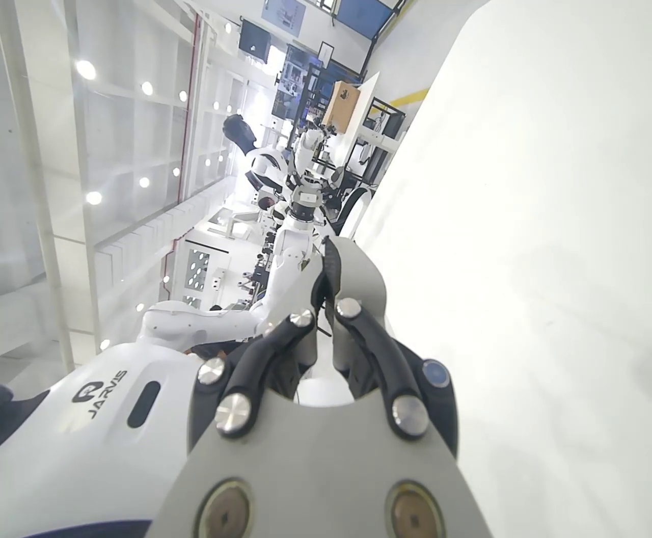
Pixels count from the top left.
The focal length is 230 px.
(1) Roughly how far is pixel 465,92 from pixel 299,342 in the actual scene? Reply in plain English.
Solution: They're about 54.5 cm apart.
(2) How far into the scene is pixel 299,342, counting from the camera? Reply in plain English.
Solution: Estimated at 8.1 cm.
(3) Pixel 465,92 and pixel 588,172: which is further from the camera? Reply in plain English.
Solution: Pixel 465,92.
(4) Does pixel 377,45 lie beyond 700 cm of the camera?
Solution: nope
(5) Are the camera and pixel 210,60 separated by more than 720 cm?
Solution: nope
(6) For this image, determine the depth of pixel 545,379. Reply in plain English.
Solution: Looks like 20.0 cm.
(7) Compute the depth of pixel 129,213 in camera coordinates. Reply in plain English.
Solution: Pixel 129,213 sits about 401.5 cm away.
